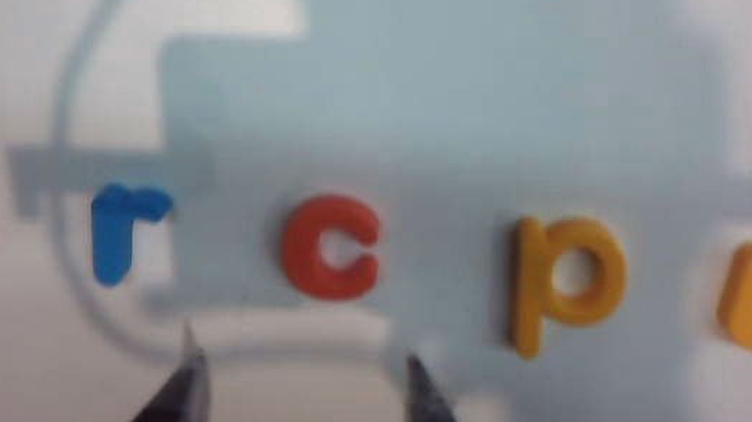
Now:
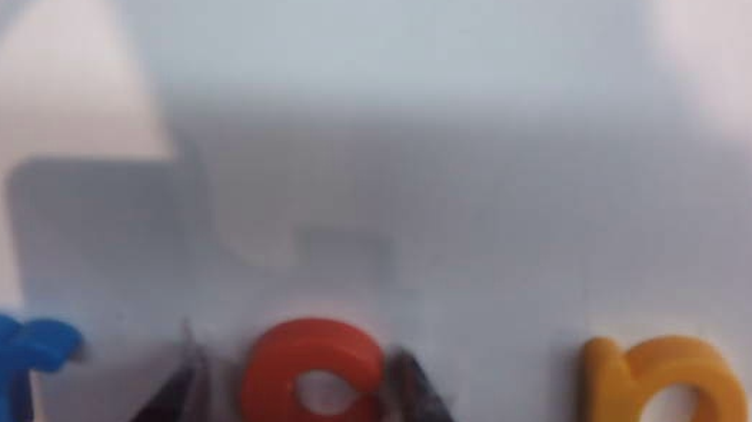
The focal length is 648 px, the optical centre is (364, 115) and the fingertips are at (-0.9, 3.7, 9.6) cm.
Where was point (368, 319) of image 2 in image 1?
[371, 199]
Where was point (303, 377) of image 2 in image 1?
[325, 233]
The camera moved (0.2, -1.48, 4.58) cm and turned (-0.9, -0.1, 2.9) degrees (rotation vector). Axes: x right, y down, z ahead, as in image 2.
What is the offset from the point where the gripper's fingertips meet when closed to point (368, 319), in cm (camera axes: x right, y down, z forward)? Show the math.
In image 1: (371, 199)
Lens distortion: small
Corrected for the turn = (371, 199) rotated by (0.9, 0.1, -2.9) degrees = (376, 188)
Shift in y = 188 - 319 = -131 px
Pixels from centre = 188 - 115 = 73 px
Depth = (focal length * move down - pixels from centre * move ahead) / shift = (648 * (-1.48) - 73 * 4.58) / (-131) = (-959.04 - 334.34) / (-131) = -1293.38 / (-131) = 9.9 cm
Right of the camera = (x - centre x) * depth / focal length = (368 - 364) * 9.9 / 648 = 0.1 cm
Down from the camera = (y - centre y) * depth / focal length = (319 - 115) * 9.9 / 648 = 3.1 cm
Offset = (right, down, depth) - fingertips = (0.1, 3.1, 9.9) - (-0.9, 3.7, 9.6) = (1.0, -0.6, 0.3) cm
Between the fingers? maybe
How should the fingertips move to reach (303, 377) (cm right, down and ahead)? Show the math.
In image 1: (325, 233)
Lens distortion: small
Corrected for the turn = (325, 233) rotated by (0.9, 0.1, -2.9) degrees = (332, 224)
Shift in y = 224 - 377 = -153 px
Pixels from centre = 224 - 115 = 109 px
Depth = (focal length * move down - pixels from centre * move ahead) / shift = (648 * (-1.48) - 109 * 4.58) / (-153) = (-959.04 - 499.22) / (-153) = -1458.26 / (-153) = 9.5 cm
Right of the camera = (x - centre x) * depth / focal length = (303 - 364) * 9.5 / 648 = -0.9 cm
Down from the camera = (y - centre y) * depth / focal length = (377 - 115) * 9.5 / 648 = 3.8 cm
Offset = (right, down, depth) - fingertips = (-0.9, 3.8, 9.5) - (-0.9, 3.7, 9.6) = (0.0, 0.1, -0.1) cm
Between the fingers? yes
